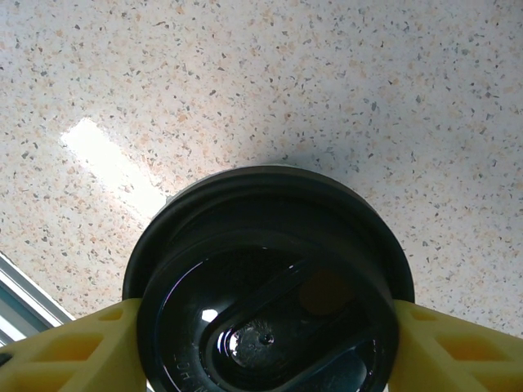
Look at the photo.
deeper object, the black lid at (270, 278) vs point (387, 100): point (387, 100)
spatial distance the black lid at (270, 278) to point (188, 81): 15.1 centimetres
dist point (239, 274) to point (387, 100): 15.8 centimetres
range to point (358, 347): 7.9 centimetres
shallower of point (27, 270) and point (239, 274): point (239, 274)
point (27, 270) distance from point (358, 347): 24.2 centimetres
